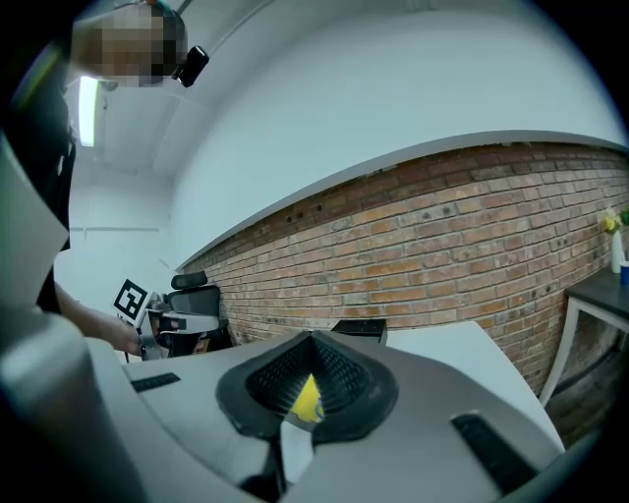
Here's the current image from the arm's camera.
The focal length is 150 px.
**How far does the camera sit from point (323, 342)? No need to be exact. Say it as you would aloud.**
ninety-four millimetres

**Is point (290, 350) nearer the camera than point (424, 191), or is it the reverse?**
point (290, 350)

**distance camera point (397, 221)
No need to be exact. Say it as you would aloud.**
five hundred forty-four millimetres

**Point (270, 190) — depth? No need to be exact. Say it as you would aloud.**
six hundred eighty-five millimetres

